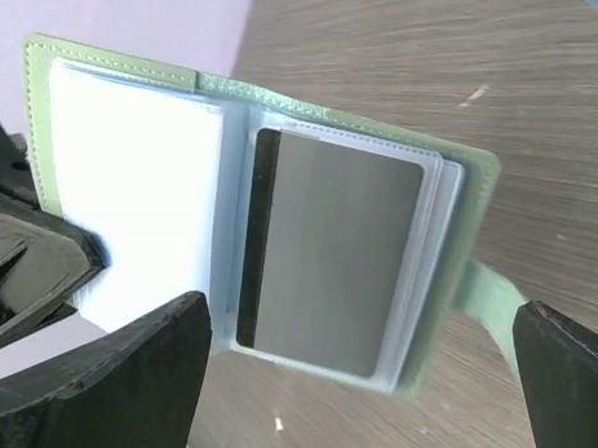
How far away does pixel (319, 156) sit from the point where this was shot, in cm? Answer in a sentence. The camera sees pixel (319, 156) at a depth of 17.2 cm.
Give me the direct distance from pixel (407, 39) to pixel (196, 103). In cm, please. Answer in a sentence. A straight line from pixel (407, 39) to pixel (196, 103) would be 27.4 cm long.
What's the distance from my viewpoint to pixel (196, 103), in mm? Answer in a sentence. Relative to the camera, pixel (196, 103) sits at a depth of 176 mm.
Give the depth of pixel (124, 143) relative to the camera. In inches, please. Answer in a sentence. From where the picture was taken, pixel (124, 143) is about 7.5 in away.
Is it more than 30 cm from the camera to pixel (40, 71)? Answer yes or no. No.
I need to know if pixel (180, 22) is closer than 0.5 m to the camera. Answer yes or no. No.
